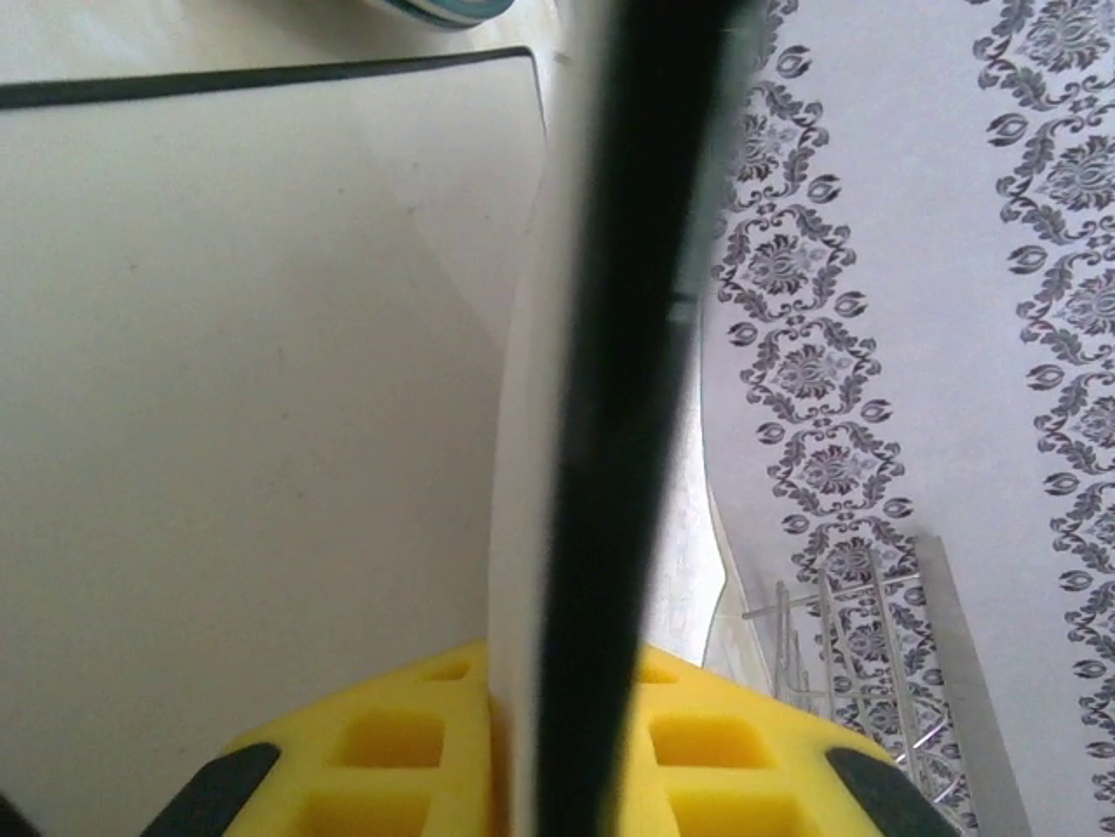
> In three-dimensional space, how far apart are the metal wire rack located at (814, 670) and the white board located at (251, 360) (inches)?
about 16.5 inches
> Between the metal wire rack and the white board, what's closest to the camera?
the white board
